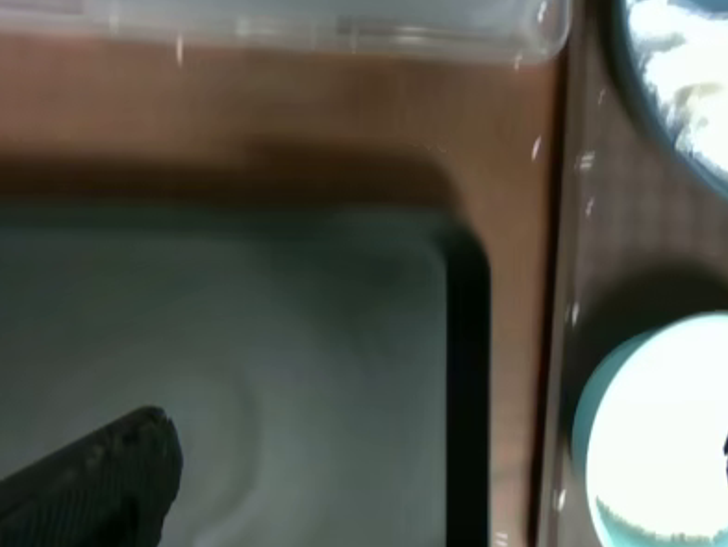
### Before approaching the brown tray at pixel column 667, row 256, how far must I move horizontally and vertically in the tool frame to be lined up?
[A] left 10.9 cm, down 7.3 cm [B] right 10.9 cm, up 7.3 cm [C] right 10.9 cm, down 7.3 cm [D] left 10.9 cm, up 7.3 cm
C

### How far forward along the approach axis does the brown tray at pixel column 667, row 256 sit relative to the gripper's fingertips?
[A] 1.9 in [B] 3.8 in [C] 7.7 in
C

